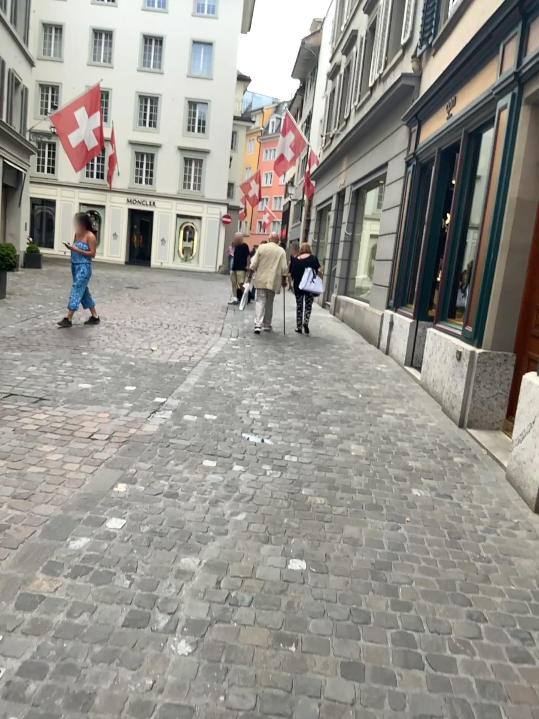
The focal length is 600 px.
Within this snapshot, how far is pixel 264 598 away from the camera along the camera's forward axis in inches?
95.0

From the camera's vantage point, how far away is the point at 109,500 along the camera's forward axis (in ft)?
10.3

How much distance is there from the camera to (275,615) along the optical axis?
231 cm

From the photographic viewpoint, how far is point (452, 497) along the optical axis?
12.0 feet

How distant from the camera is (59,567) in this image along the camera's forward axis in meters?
2.46

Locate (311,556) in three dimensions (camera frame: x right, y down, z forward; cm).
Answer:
(20, 95, 279)

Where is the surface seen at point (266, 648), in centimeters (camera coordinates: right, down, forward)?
(-1, 104, 211)

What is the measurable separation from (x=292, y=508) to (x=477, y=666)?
134cm

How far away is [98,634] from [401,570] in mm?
1357

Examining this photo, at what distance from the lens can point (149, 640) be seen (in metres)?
2.10

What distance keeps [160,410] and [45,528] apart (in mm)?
2061

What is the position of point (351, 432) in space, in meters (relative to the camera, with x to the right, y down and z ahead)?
(0.66, 0.64, 4.78)

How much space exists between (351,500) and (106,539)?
1421mm

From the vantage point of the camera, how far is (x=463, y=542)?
3076 mm

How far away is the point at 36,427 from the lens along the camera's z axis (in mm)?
4086

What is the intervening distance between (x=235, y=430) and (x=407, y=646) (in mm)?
2536

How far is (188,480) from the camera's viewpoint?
353 cm
